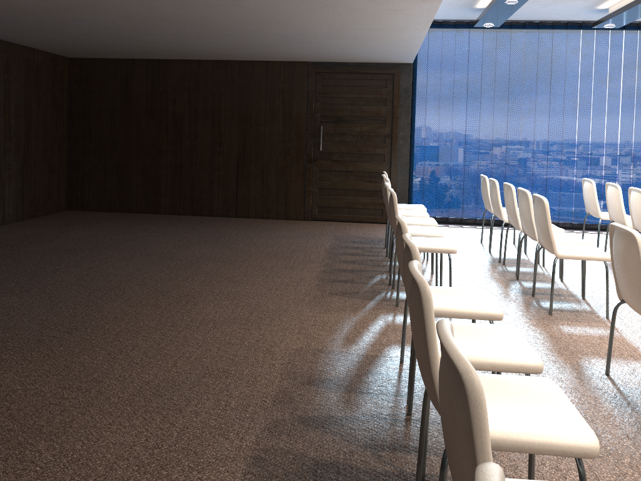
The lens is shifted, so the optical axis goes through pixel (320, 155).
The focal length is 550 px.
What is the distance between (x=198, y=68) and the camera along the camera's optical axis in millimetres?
8598

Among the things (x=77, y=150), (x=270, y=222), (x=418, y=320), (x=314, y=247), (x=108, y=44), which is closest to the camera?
(x=418, y=320)

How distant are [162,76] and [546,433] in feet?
26.3

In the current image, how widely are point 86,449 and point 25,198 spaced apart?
6.45m

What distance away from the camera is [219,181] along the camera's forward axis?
8618 millimetres

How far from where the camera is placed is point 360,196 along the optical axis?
8461mm

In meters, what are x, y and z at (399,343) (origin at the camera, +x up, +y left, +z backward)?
(-1.21, -0.51, -3.52)

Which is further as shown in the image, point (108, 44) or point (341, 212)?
point (341, 212)

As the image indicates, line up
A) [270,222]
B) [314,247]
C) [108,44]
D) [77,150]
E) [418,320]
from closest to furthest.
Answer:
[418,320] → [314,247] → [108,44] → [270,222] → [77,150]

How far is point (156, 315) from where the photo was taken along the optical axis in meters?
3.91

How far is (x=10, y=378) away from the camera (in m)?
2.87

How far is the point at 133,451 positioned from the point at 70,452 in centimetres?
25

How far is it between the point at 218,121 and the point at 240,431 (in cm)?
653

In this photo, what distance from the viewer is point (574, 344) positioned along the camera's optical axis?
360cm

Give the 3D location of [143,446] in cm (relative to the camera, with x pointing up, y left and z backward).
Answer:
(-121, 74, -229)

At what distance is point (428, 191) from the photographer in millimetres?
8530

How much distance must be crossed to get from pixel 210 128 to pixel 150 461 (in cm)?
671

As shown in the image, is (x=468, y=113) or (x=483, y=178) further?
(x=468, y=113)

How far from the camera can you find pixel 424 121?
8528mm

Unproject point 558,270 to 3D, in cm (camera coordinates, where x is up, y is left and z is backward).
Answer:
(-119, -246, -569)

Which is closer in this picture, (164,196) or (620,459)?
(620,459)

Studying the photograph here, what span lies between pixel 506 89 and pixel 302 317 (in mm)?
5752

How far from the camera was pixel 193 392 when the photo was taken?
278 cm
